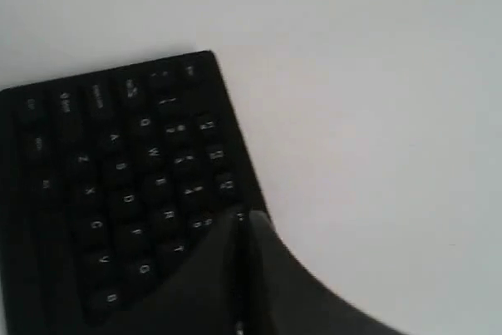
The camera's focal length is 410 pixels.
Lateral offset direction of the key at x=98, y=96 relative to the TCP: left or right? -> left
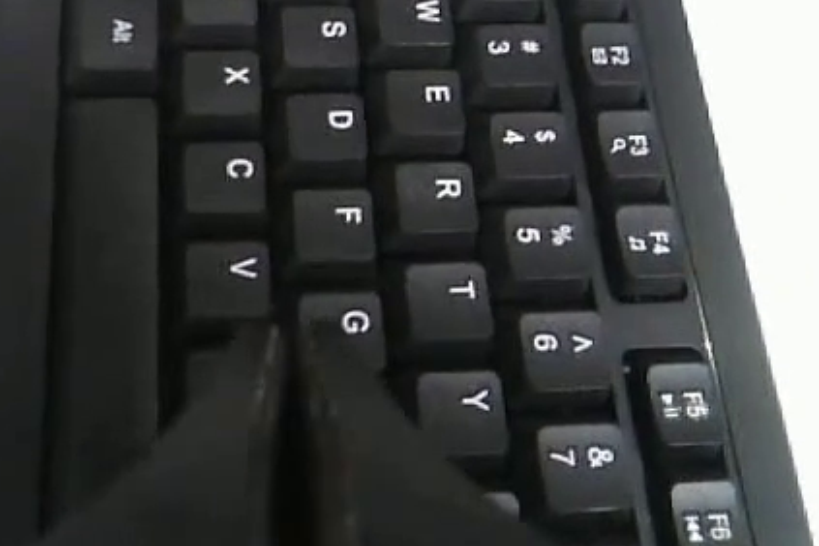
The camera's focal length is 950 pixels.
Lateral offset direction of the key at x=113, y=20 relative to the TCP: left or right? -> left
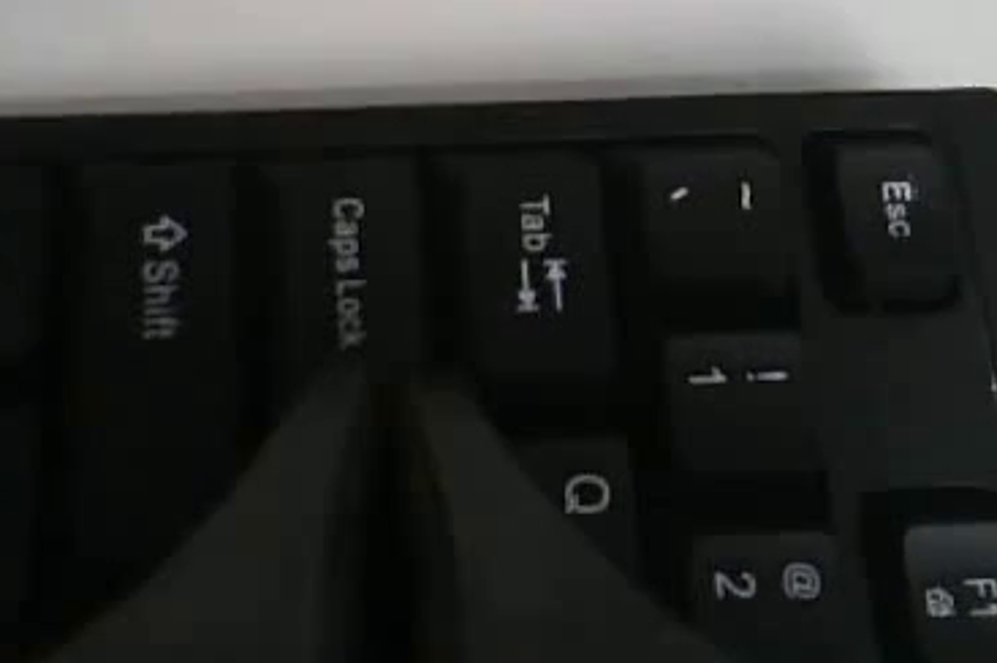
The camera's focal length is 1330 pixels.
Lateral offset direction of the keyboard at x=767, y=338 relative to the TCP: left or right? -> right
